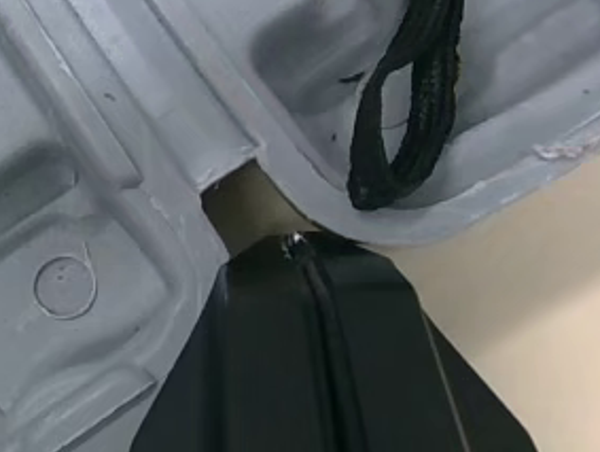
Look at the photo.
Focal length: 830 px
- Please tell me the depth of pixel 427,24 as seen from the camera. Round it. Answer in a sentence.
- The camera is separated from pixel 427,24 by 10 cm.
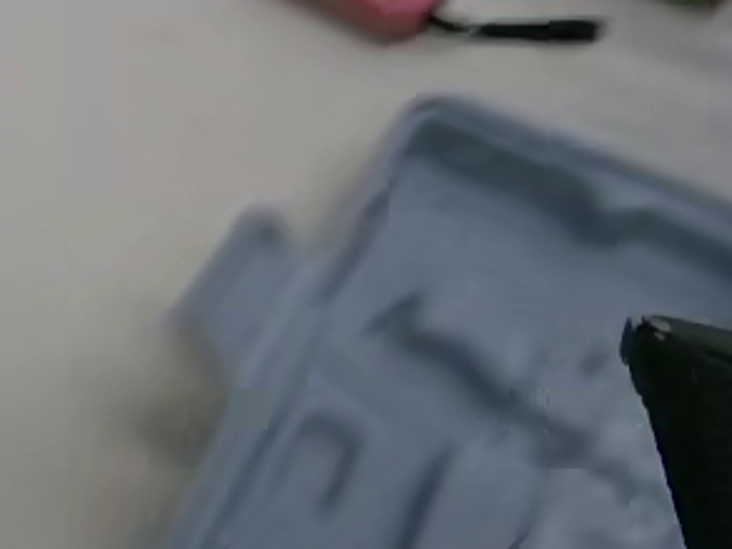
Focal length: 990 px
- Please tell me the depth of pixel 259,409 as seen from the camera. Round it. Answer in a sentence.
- The camera is separated from pixel 259,409 by 21 cm.
